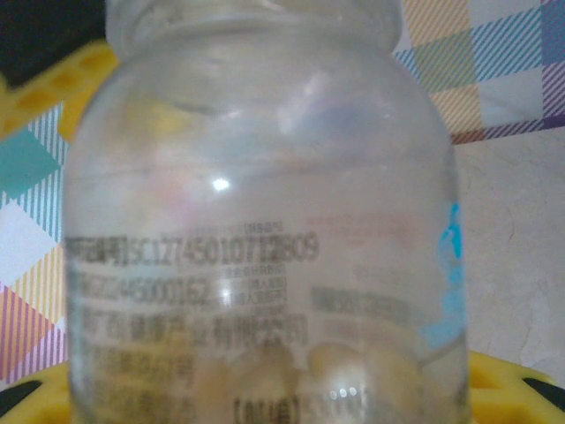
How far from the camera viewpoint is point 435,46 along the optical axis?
569 millimetres

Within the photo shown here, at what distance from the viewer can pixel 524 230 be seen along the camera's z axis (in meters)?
0.401

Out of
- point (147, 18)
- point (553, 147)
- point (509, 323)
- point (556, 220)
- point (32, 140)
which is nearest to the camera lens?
point (147, 18)

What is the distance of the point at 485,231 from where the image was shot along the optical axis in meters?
0.423

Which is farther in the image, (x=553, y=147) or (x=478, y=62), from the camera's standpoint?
(x=478, y=62)

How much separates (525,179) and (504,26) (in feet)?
0.796

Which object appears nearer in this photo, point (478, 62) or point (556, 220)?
point (556, 220)

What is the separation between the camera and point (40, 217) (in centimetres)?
52.4

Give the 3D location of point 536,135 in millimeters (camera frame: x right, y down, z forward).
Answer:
(396, -119, 525)

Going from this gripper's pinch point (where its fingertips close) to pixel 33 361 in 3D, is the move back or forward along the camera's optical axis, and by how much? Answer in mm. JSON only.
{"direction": "forward", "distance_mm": 404}

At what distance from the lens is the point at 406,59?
1.961ft

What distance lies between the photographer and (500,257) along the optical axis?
15.21 inches

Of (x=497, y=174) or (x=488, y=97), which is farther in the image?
(x=488, y=97)

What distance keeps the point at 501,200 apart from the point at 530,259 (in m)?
0.106

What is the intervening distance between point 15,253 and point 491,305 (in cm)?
61.2

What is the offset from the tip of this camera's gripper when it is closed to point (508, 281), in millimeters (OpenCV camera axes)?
(242, 36, 267)

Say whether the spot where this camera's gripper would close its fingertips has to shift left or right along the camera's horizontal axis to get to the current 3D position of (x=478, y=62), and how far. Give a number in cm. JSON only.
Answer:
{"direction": "right", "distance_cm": 32.6}

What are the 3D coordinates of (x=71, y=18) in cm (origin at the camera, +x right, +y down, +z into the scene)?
(-4.0, -3.8, 6.6)

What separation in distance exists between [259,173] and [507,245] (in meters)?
0.437

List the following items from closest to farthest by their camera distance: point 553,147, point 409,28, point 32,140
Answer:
point 553,147, point 32,140, point 409,28

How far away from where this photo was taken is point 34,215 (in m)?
0.519

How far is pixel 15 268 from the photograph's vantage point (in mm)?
491

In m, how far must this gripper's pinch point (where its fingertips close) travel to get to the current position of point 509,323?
0.329

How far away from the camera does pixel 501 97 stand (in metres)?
0.577

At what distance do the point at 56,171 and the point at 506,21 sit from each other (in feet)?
2.399

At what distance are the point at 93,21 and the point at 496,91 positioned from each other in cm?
67.2

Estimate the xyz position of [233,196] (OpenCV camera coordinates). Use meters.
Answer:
(-0.006, -0.002, 0.050)
